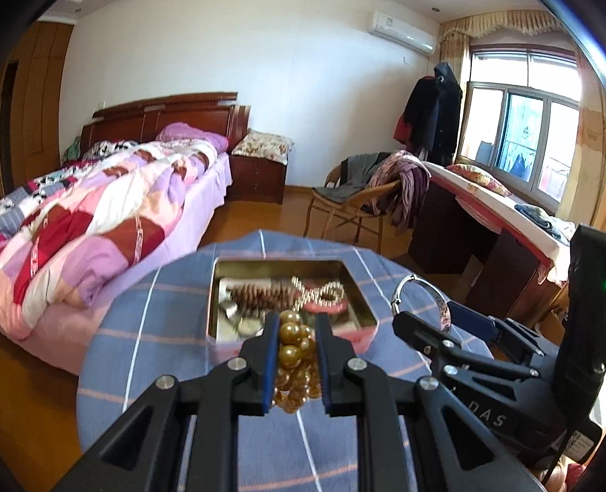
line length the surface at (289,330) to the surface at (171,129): 2.23m.
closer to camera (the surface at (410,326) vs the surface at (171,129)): The surface at (410,326).
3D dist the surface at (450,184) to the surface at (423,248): 0.54m.
